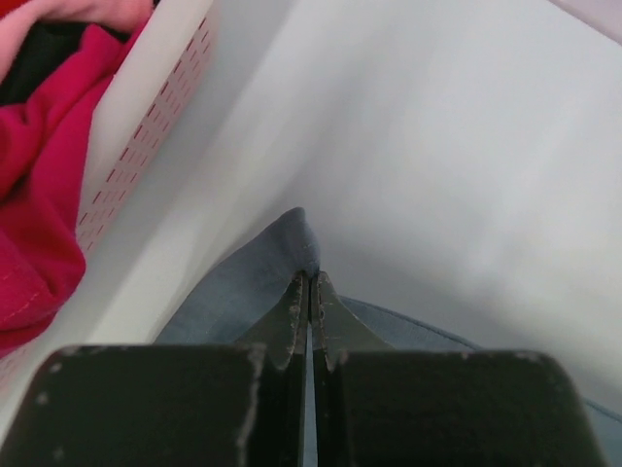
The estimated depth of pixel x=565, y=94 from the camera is 21.6 cm.
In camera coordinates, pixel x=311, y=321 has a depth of 9.7 cm.
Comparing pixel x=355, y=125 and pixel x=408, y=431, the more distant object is pixel x=355, y=125.
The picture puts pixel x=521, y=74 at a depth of 21.6 cm.
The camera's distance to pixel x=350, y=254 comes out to 21.2 cm.
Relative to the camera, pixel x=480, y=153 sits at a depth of 21.5 cm.
